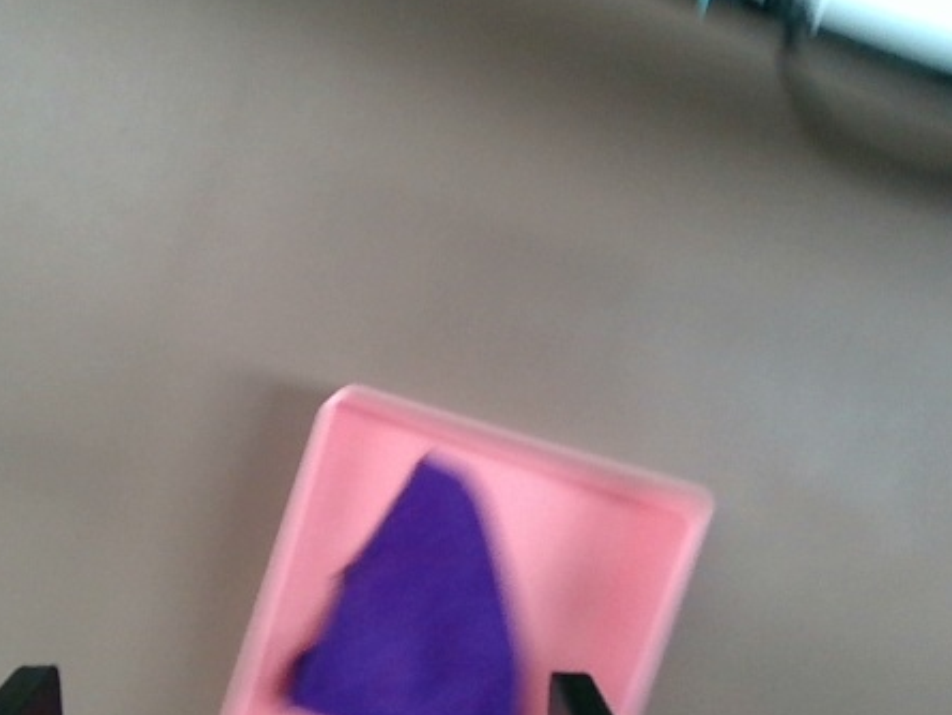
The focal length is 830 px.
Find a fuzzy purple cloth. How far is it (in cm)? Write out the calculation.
Position in the image: (413, 658)
Endpoints: (298, 666), (508, 624)
Size in the image = √((508 − 298)² + (666 − 624)²) = 214 px
Physical size ≈ 15.2 cm
Depth = focal length × physical size ÷ size in the image = 830 × 15.2 ÷ 214 = 59.0 cm
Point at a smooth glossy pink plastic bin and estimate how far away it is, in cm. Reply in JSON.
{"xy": [593, 536], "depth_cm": 60.0}
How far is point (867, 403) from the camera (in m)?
0.59
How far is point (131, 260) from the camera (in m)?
0.59
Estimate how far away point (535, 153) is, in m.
0.58
